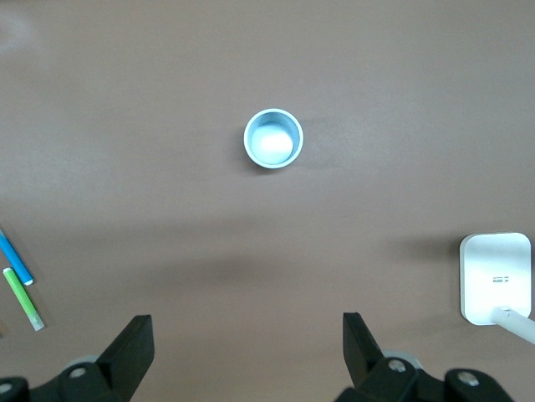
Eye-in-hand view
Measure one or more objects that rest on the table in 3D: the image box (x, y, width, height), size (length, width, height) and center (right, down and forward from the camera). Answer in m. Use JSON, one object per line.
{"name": "light blue cup", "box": [244, 109, 59, 60], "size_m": [0.091, 0.089, 0.075], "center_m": [0.009, -0.100, 0.543]}

